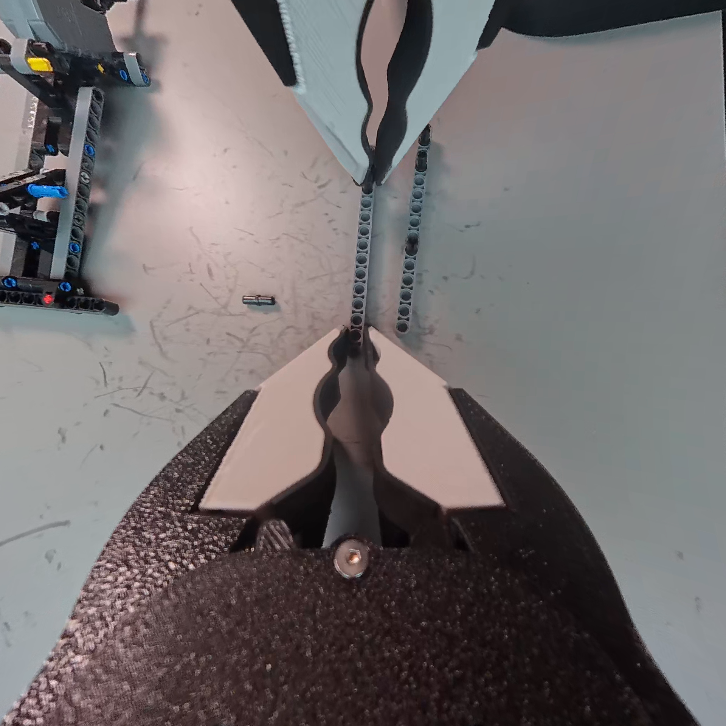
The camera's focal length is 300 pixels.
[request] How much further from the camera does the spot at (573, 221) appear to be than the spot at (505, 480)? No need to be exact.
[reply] About 0.09 m
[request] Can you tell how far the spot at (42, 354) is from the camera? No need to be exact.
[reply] About 0.17 m
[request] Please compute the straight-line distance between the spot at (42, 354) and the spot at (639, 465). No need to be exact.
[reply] About 0.30 m
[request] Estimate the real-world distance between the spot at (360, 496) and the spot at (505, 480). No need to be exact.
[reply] About 0.09 m
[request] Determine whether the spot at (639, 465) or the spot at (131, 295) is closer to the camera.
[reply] The spot at (639, 465)
